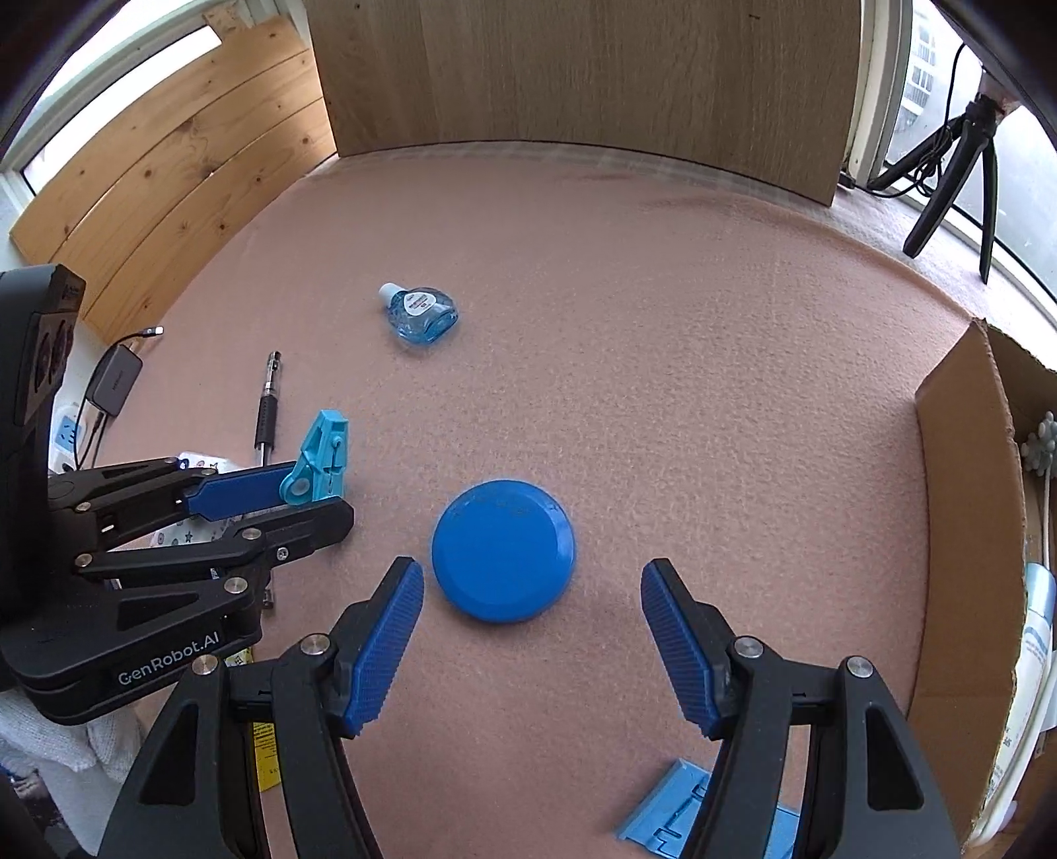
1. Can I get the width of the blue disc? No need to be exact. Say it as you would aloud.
five centimetres
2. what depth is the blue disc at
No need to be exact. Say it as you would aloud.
thirteen centimetres
